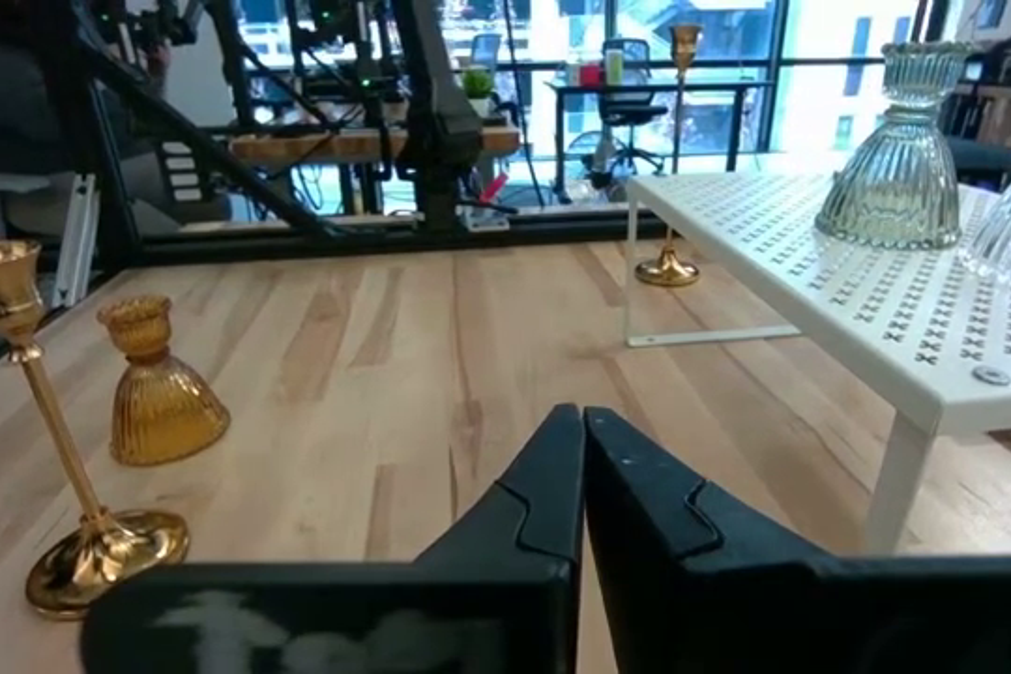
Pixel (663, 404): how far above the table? approx. 0.0 centimeters
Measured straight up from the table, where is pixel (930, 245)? approx. 14.1 centimeters
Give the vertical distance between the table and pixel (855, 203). approx. 15.6 centimeters
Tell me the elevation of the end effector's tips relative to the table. approx. 16.9 centimeters
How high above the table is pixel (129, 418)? approx. 2.8 centimeters
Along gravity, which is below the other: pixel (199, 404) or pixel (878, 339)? pixel (199, 404)
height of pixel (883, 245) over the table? approx. 14.0 centimeters
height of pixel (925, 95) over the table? approx. 20.6 centimeters
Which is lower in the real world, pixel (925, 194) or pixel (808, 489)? pixel (808, 489)
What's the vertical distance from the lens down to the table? approx. 23.5 centimeters
